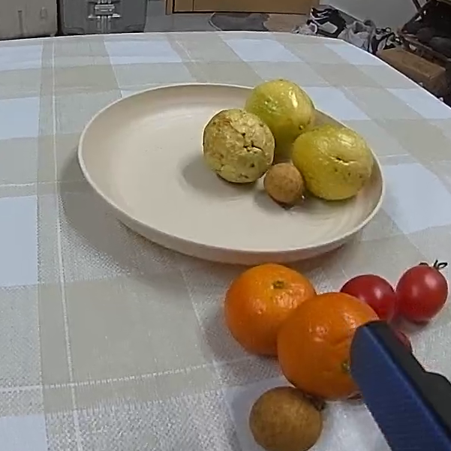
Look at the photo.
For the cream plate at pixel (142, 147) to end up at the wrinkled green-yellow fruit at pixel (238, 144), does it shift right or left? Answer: right
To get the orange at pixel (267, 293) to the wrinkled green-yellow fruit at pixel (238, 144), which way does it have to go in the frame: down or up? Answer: up
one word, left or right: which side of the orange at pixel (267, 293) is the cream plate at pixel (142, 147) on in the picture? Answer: left
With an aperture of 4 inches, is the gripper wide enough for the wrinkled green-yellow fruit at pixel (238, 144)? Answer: yes
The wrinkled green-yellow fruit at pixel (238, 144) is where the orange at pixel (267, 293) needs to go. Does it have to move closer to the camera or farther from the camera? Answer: farther
